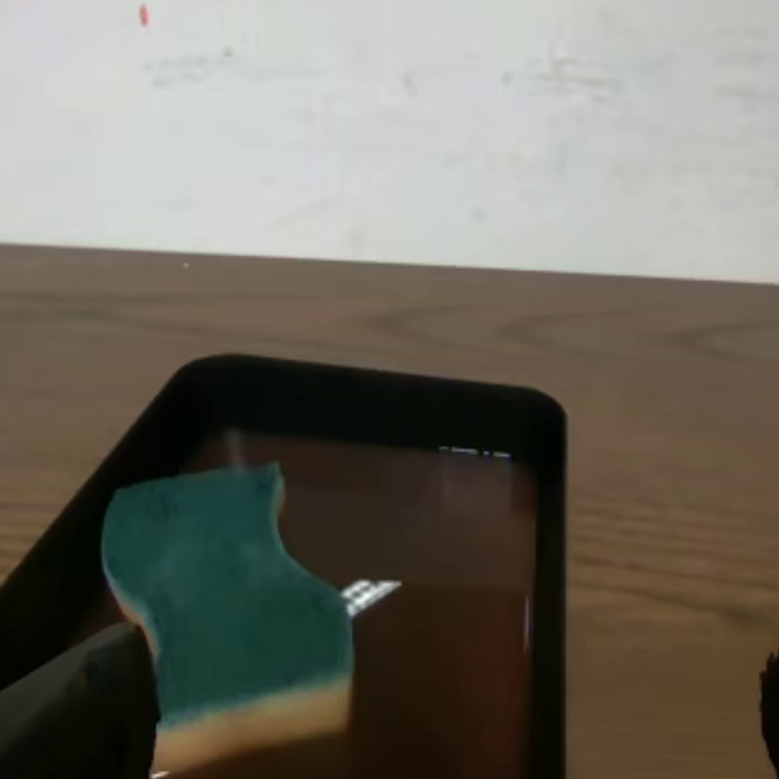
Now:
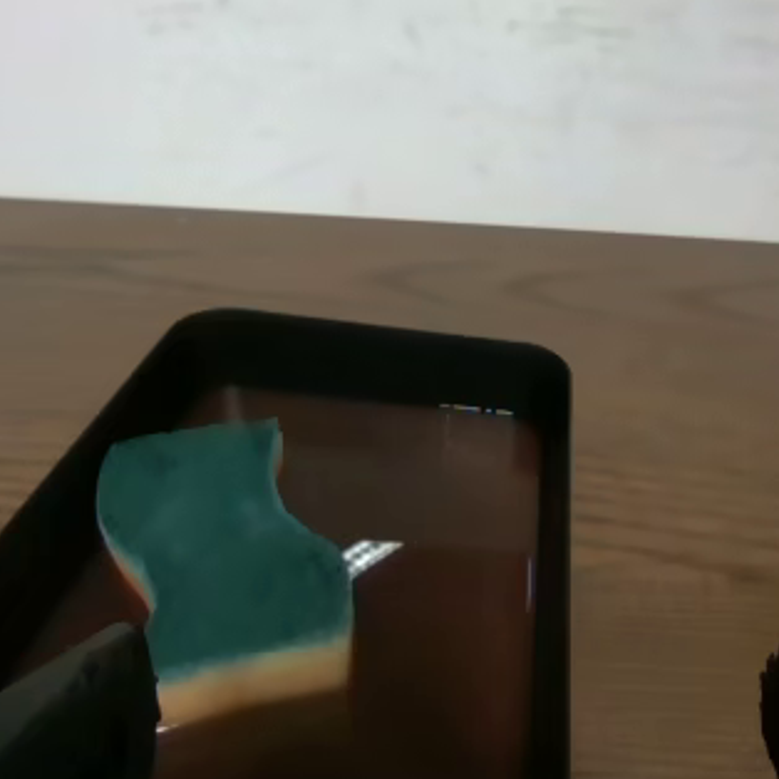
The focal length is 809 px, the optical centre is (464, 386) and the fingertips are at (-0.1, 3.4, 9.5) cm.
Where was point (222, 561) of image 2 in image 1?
[224, 606]
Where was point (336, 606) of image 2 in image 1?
[336, 648]
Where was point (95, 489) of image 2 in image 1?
[100, 535]
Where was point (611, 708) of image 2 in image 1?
[607, 750]
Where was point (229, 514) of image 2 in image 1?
[231, 558]
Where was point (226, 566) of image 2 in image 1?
[228, 610]
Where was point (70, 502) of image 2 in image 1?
[76, 547]
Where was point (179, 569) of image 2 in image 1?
[183, 613]
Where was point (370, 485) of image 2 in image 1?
[370, 526]
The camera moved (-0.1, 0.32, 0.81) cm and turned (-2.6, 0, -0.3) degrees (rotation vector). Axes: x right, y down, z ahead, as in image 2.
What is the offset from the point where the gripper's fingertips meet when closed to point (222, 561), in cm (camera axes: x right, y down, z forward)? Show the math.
Same point in image 1: (224, 606)
Lens distortion: small
Corrected for the turn = (224, 606) rotated by (2.6, 0, 0.3) degrees = (226, 566)
Shift in y = 566 - 561 = 5 px, too small to triangulate
Depth ≈ 27.2 cm
Right of the camera = (x - centre x) × depth / focal length = (222 - 464) × 27.2 / 809 = -8.1 cm
Down from the camera = (y - centre y) × depth / focal length = (561 - 386) × 27.2 / 809 = 5.9 cm
From the fingertips = (right, down, depth) - fingertips = (-8.1, 5.9, 27.2) - (-0.1, 3.4, 9.5) = (-8.0, 2.5, 17.7) cm
Between the fingers? no
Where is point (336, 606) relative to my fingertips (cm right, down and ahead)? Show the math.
Same point in image 1: (336, 648)
Lens distortion: small
Corrected for the turn = (336, 648) rotated by (2.6, 0, 0.3) degrees = (336, 607)
Shift in y = 607 - 606 = 1 px, too small to triangulate
Depth ≈ 25.9 cm
Right of the camera = (x - centre x) × depth / focal length = (336 - 464) × 25.9 / 809 = -4.1 cm
Down from the camera = (y - centre y) × depth / focal length = (606 - 386) × 25.9 / 809 = 7.0 cm
From the fingertips = (right, down, depth) - fingertips = (-4.1, 7.0, 25.9) - (-0.1, 3.4, 9.5) = (-4.0, 3.6, 16.4) cm
Between the fingers? no
